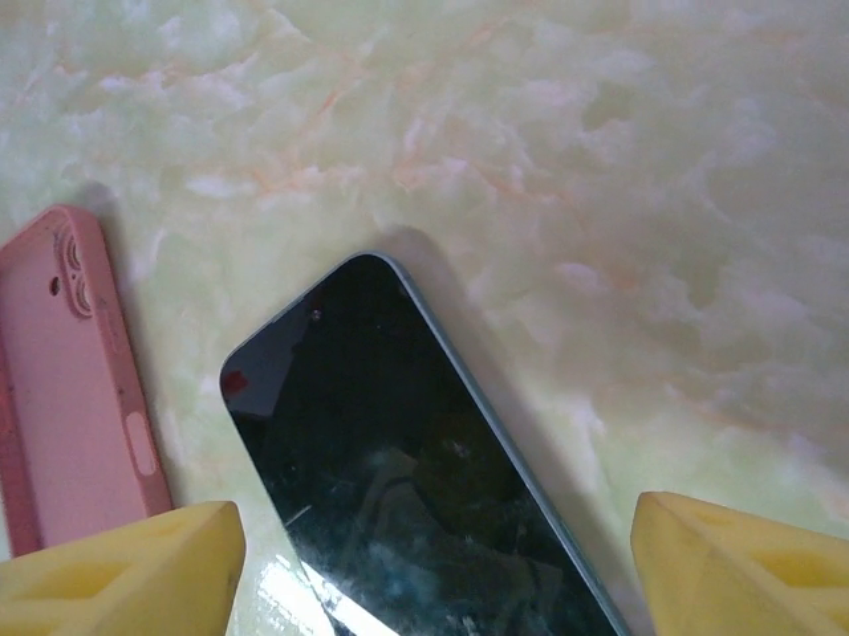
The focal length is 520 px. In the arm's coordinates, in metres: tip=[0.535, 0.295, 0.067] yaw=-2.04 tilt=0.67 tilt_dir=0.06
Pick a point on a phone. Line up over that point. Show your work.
Phone: pixel (422, 526)
Where the gripper would land: (495, 483)
Error right in the image ≈ -0.021 m
Error up in the image ≈ -0.012 m
Image right, in the arm's axes = (cos(yaw), sin(yaw)) = (cos(-2.04), sin(-2.04)) = (-0.452, -0.892)
Image up, in the arm's axes = (-sin(yaw), cos(yaw)) = (0.892, -0.452)
Move = error right × image right + error up × image up = -0.021 × (-0.452, -0.892) + (-0.012) × (0.892, -0.452) = (-0.001, 0.024) m
Goal = tip + move = (0.535, 0.295) + (-0.001, 0.024) = (0.534, 0.319) m
Distance to move = √((-0.001)² + 0.024²) = 0.024 m
Lined up already (within 0.02 m)? 0.024 ≥ 0.02, so no
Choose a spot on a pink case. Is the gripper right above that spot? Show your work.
Pink case: pixel (81, 473)
Where the gripper would land: (495, 483)
Error right in the image ≈ -0.162 m
Error up in the image ≈ -0.005 m
Image right, in the arm's axes = (cos(yaw), sin(yaw)) = (cos(-2.04), sin(-2.04)) = (-0.452, -0.892)
Image up, in the arm's axes = (-sin(yaw), cos(yaw)) = (0.892, -0.452)
Move = error right × image right + error up × image up = -0.162 × (-0.452, -0.892) + (-0.005) × (0.892, -0.452) = (0.069, 0.147) m
Goal = tip + move = (0.535, 0.295) + (0.069, 0.147) = (0.604, 0.442) m
Distance to move = √(0.069² + 0.147²) = 0.162 m
Lined up (within 0.02 m)? 0.162 ≥ 0.02, so no
